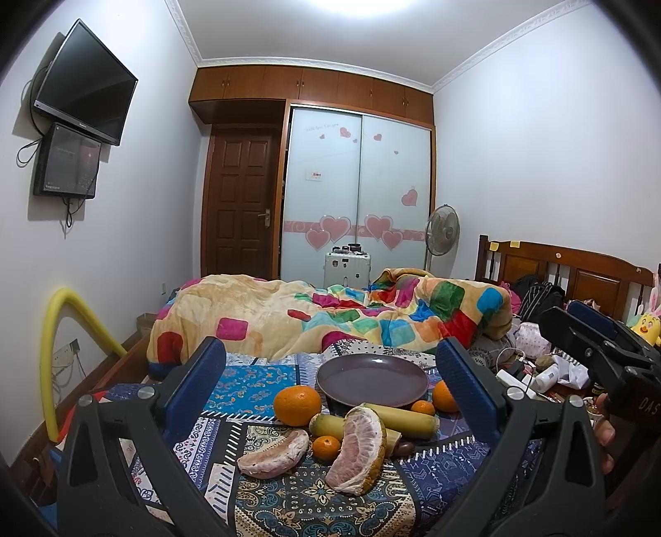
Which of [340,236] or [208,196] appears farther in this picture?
[208,196]

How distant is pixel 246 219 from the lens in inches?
106.88

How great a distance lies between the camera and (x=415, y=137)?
2291mm

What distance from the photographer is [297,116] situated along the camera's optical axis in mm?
2099

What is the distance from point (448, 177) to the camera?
2.151 m

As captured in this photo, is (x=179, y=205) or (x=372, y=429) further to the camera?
(x=179, y=205)

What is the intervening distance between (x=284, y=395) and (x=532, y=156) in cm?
182.0

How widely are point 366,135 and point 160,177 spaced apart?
191.3cm

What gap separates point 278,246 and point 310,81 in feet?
5.446

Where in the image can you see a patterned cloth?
(326,502)

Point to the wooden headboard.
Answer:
(578,273)

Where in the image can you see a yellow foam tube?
[47,344]

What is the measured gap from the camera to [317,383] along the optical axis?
41.3cm

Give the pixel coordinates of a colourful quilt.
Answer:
[331, 318]

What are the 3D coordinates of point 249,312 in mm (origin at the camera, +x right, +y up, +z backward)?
(-263, -150, -778)

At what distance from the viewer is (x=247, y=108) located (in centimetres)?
212.3

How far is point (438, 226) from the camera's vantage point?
6.232ft

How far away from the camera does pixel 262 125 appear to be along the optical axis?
257.3 centimetres

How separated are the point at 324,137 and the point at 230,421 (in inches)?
93.08

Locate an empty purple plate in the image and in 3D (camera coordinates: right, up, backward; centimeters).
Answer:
(372, 381), at (7.4, -20.7, -42.0)

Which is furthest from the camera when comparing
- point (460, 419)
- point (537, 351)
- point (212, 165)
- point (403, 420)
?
point (212, 165)

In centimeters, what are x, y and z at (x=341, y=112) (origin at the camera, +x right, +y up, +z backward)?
(9.4, 149.5, -215.2)
